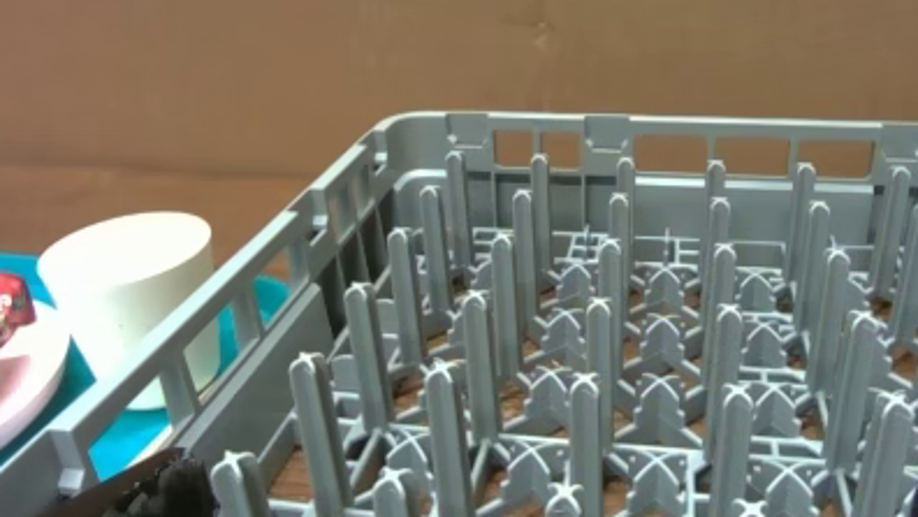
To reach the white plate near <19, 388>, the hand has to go left.
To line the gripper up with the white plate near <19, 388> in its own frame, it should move 11.0 inches to the left and 6.6 inches down.
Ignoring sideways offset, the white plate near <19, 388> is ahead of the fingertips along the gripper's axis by 9.4 inches.
